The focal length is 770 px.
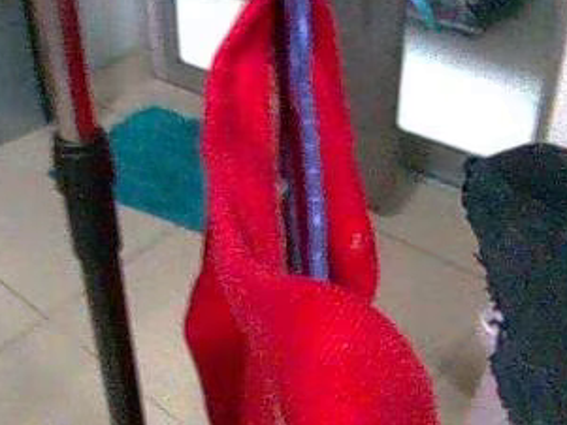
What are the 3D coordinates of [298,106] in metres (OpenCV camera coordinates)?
(0.004, -0.032, 0.228)

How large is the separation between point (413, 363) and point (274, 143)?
13.0 centimetres

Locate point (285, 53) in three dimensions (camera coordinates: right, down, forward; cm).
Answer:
(0.0, -6.5, 31.0)

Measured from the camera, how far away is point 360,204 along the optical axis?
1.095 ft

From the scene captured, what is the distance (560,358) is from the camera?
8.7 cm

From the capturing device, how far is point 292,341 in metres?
0.19

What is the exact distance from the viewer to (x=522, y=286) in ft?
0.31

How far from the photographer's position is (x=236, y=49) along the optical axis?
0.979 ft

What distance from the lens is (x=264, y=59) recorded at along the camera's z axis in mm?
303

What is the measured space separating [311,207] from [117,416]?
0.32 meters

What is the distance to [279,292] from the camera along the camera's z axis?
196 mm

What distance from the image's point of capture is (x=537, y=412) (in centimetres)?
9.2

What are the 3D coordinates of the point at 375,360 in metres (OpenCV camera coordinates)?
(0.019, 0.032, 0.179)

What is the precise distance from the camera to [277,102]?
0.31m

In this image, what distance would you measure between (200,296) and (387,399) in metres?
0.34
